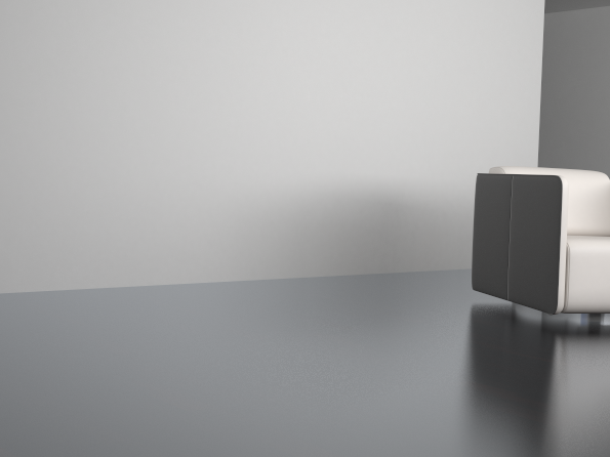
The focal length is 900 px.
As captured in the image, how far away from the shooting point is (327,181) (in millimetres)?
5460

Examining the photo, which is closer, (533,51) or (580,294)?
(580,294)

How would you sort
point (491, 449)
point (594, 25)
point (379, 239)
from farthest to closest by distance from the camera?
point (594, 25), point (379, 239), point (491, 449)

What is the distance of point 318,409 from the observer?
241cm

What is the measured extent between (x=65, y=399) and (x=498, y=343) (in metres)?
1.69

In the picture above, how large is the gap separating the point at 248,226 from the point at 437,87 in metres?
1.77

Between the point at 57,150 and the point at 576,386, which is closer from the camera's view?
the point at 576,386

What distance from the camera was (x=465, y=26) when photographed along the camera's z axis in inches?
242

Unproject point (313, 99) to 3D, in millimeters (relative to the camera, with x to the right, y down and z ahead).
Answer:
(48, -766, 5340)

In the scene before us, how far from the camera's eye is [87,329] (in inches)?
136

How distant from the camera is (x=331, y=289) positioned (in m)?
4.90

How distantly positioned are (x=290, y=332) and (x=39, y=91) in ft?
5.77

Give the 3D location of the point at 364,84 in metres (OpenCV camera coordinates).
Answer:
(0.37, -0.90, 5.59)

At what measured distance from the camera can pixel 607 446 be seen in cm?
215

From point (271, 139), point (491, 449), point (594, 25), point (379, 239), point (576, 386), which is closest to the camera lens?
point (491, 449)

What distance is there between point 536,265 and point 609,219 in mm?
775

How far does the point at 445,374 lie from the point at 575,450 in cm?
79

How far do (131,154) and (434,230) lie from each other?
90.8 inches

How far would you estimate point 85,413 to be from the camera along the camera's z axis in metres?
2.31

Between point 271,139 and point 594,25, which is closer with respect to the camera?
point 271,139

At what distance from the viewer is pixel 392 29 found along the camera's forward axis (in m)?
5.70

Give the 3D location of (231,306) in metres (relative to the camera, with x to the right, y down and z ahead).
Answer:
(-0.33, 0.35, 4.14)

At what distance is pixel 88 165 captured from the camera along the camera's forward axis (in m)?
4.49
